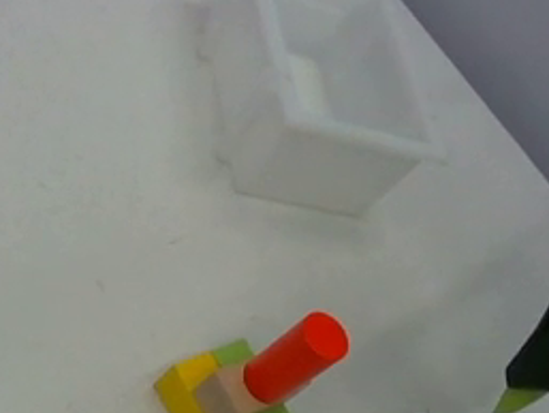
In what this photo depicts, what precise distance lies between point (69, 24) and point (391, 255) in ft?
0.854

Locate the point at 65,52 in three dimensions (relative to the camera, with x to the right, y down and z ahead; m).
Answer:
(-0.129, -0.093, 0.520)

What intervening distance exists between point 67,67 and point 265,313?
7.55 inches

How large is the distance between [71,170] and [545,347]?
278 millimetres

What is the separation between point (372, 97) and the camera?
59.2 centimetres

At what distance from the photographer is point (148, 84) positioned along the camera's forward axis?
546mm

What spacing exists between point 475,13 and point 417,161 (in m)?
0.326

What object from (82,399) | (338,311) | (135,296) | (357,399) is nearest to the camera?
(82,399)

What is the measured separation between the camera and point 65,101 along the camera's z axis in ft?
1.630

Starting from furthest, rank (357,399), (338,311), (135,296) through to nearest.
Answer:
(338,311) > (357,399) > (135,296)

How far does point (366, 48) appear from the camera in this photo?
0.614 meters

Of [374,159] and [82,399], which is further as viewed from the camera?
[374,159]

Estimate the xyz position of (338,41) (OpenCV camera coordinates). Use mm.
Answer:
(45, -118, 642)

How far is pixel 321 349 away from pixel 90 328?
127 millimetres

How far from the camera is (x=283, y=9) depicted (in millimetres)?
619

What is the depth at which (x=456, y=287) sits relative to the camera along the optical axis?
0.602 metres

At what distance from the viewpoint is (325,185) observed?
540mm

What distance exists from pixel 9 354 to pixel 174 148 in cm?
18.9

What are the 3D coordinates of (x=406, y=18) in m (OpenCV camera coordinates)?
(0.116, -0.164, 0.789)

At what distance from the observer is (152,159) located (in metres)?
0.508

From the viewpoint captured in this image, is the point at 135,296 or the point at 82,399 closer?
the point at 82,399

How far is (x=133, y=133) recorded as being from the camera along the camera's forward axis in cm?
51.3
